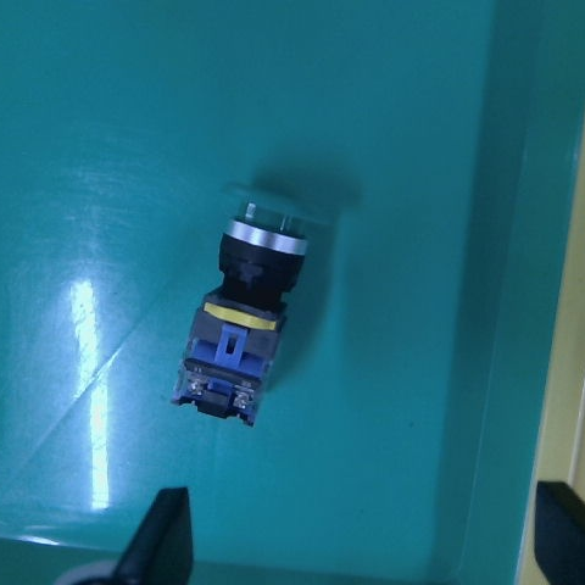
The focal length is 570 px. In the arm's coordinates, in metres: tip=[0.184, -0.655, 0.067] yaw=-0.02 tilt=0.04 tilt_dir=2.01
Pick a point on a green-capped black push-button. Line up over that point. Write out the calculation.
Green-capped black push-button: pixel (238, 324)
Going straight down, the gripper lands at: (350, 424)
Offset right in the picture: about -0.038 m
Offset up in the picture: about 0.045 m
Picture right, in the arm's axes = (cos(yaw), sin(yaw)) = (cos(-0.02), sin(-0.02)) = (1.000, -0.020)
Picture up, in the arm's axes = (-sin(yaw), cos(yaw)) = (0.020, 1.000)
Move = offset right * picture right + offset up * picture up = -0.038 * (1.000, -0.020) + 0.045 * (0.020, 1.000) = (-0.037, 0.046) m
New position = tip + move = (0.184, -0.655) + (-0.037, 0.046) = (0.147, -0.609) m
Length of the move = sqrt((-0.037)^2 + 0.046^2) = 0.059 m
Already lined up (within 0.02 m)? 0.059 >= 0.02, so no
